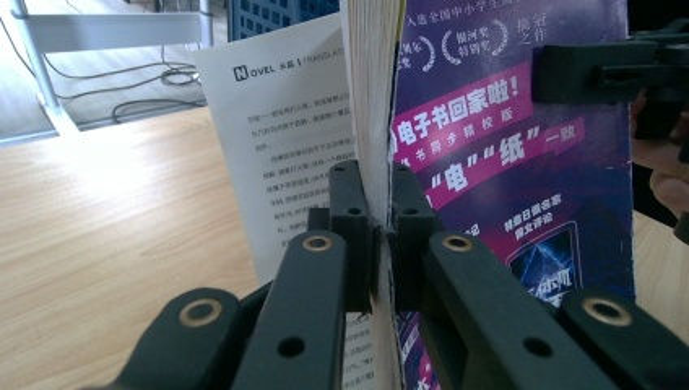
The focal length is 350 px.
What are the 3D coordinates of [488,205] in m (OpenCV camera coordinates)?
(0.061, 0.004, 0.149)

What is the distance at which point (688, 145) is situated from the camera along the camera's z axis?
0.522ft

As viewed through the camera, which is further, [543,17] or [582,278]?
[582,278]

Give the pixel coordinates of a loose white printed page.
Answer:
(277, 147)

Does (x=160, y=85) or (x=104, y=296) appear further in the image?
(x=160, y=85)

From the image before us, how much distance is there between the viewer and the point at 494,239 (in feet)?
0.498

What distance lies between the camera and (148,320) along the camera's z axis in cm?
22.7

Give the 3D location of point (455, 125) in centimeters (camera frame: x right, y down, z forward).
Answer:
(4.5, -2.8, 14.3)

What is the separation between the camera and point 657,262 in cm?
35.7

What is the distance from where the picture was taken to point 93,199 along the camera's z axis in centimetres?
30.4

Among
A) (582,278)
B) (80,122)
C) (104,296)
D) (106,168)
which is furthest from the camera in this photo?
(80,122)

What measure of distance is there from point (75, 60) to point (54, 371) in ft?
7.184

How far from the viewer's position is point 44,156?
13.31 inches

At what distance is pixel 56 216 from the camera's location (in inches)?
11.10

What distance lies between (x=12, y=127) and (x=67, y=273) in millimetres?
1585

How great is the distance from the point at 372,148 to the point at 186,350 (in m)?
0.060

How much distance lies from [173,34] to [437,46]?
1.846 metres

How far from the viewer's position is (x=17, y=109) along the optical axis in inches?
56.90
